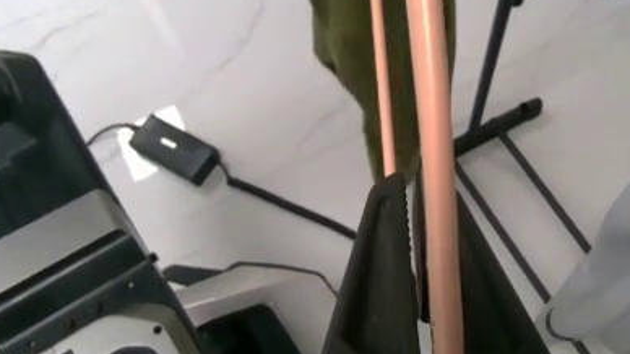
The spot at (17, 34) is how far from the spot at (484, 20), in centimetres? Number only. 128.1
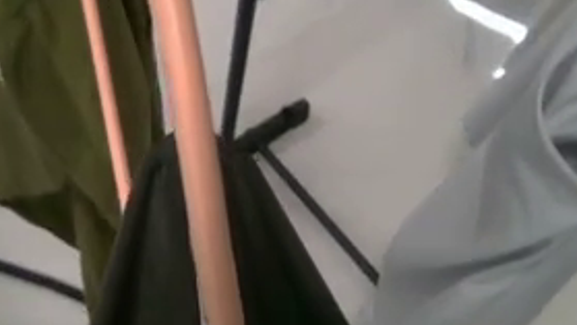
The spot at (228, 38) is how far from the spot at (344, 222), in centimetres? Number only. 45.9
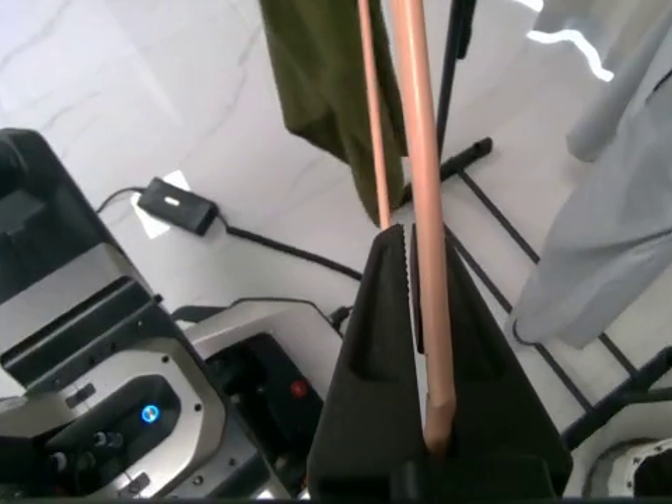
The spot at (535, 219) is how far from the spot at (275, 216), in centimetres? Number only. 71.6
